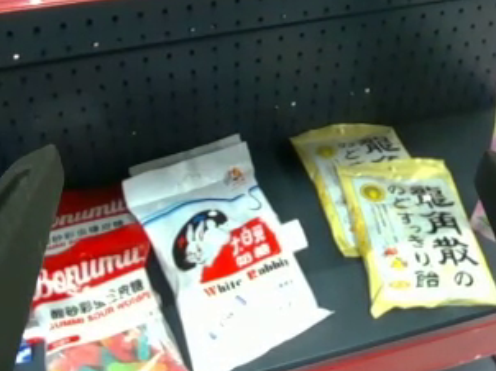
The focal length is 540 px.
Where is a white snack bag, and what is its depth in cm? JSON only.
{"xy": [202, 209], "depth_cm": 54.4}
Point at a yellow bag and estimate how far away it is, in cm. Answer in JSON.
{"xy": [424, 258], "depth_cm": 53.4}
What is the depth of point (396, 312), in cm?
51.9
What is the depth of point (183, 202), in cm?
54.8
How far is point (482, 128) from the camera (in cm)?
70.5
